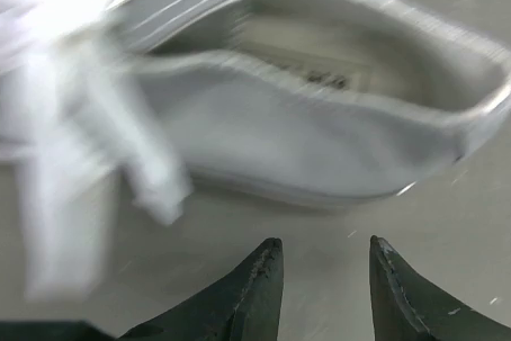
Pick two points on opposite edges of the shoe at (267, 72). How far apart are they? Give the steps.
Physical size ~ 9.0 cm
Edge pixels: (125, 14), (466, 155)
Size in the image = sqrt((466 - 125)**2 + (155 - 14)**2) = 369 px
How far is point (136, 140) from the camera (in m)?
0.102
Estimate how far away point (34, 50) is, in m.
0.087
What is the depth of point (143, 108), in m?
0.112
